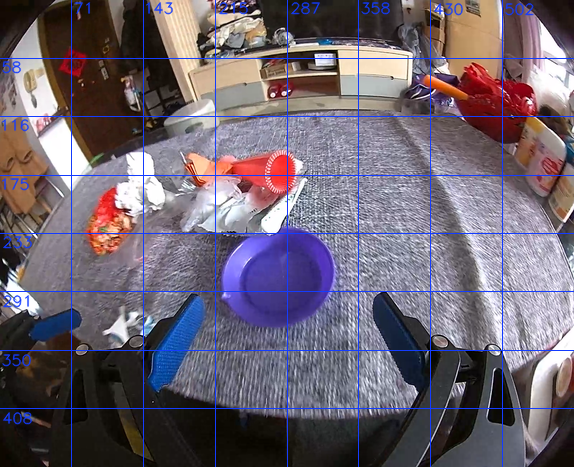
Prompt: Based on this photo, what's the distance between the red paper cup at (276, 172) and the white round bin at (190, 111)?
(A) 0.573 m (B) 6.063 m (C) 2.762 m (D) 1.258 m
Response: (D) 1.258 m

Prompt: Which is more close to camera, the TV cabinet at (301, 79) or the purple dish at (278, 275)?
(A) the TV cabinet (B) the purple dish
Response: (B) the purple dish

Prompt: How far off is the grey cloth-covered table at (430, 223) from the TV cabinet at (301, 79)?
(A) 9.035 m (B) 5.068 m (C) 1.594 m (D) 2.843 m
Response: (C) 1.594 m

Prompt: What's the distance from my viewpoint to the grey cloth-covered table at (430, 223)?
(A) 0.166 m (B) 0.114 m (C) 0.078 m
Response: (A) 0.166 m

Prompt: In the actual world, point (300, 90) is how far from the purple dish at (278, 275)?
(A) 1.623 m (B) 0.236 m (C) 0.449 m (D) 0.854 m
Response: (A) 1.623 m

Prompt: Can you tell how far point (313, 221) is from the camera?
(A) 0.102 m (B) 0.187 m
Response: (B) 0.187 m

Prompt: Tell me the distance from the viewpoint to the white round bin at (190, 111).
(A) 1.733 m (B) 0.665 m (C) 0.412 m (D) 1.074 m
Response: (D) 1.074 m

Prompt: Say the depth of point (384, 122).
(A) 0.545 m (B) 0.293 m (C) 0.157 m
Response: (B) 0.293 m

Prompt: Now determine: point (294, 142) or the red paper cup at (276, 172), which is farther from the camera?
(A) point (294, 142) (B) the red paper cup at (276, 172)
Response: (A) point (294, 142)

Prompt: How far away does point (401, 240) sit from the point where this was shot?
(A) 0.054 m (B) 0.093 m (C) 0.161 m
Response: (C) 0.161 m

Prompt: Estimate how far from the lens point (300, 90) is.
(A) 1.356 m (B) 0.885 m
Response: (A) 1.356 m

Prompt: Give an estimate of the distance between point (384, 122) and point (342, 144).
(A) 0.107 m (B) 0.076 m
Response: (A) 0.107 m

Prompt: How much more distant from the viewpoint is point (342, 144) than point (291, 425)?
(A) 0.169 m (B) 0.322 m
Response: (A) 0.169 m

